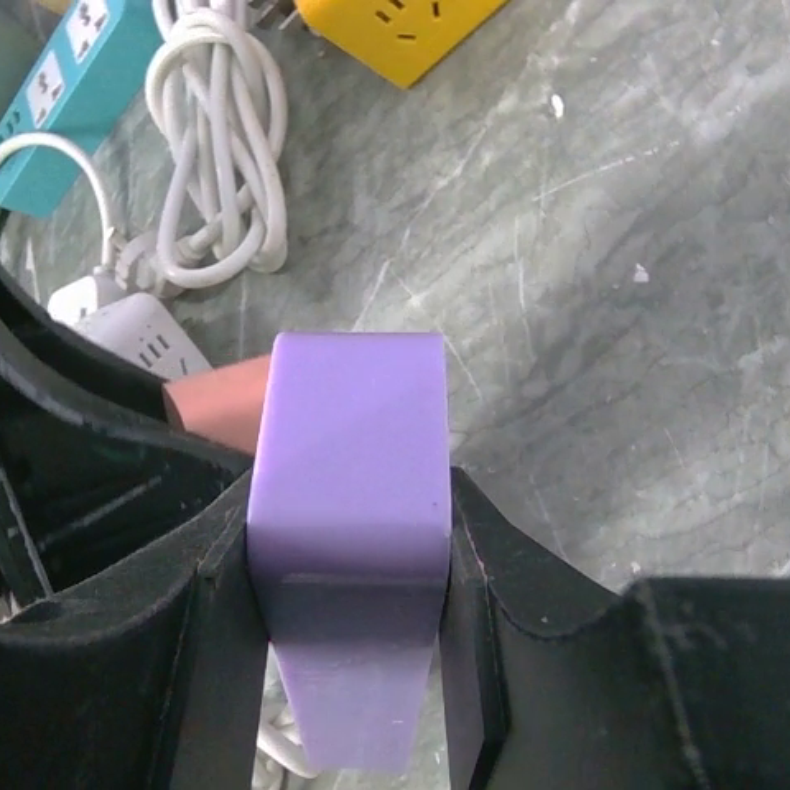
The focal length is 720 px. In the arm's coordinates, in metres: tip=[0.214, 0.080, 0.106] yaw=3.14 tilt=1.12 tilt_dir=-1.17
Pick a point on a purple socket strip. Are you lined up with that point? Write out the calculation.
Purple socket strip: at (349, 484)
Spot straight below the gripper: (570, 476)
Offset right in the image ≈ 0.024 m (as if seen from straight overhead; perspective puts the point's pixel left of the landing spot)
Offset up in the image ≈ 0.001 m
Image right, in the arm's axes = (cos(yaw), sin(yaw)) = (cos(3.14), sin(3.14)) = (-1.000, 0.002)
Image up, in the arm's axes = (-sin(yaw), cos(yaw)) = (-0.002, -1.000)
Move = offset right × image right + offset up × image up = 0.024 × (-1.000, 0.002) + 0.001 × (-0.002, -1.000) = (-0.024, -0.001) m
Target = tip + move = (0.214, 0.080) + (-0.024, -0.001) = (0.190, 0.079) m
Distance to move = √((-0.024)² + (-0.001)²) = 0.024 m
Lined up (within 0.02 m)? 0.024 ≥ 0.02, so no
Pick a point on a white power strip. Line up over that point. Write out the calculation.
White power strip: at (132, 328)
Spot straight below the gripper: (570, 476)
Offset right in the image ≈ -0.170 m
Offset up in the image ≈ 0.061 m
Image right, in the arm's axes = (cos(yaw), sin(yaw)) = (cos(3.14), sin(3.14)) = (-1.000, 0.002)
Image up, in the arm's axes = (-sin(yaw), cos(yaw)) = (-0.002, -1.000)
Move = offset right × image right + offset up × image up = -0.170 × (-1.000, 0.002) + 0.061 × (-0.002, -1.000) = (0.170, -0.061) m
Target = tip + move = (0.214, 0.080) + (0.170, -0.061) = (0.384, 0.019) m
Distance to move = √(0.170² + (-0.061)²) = 0.181 m
Lined up before moving (within 0.02 m)? 0.181 ≥ 0.02, so no
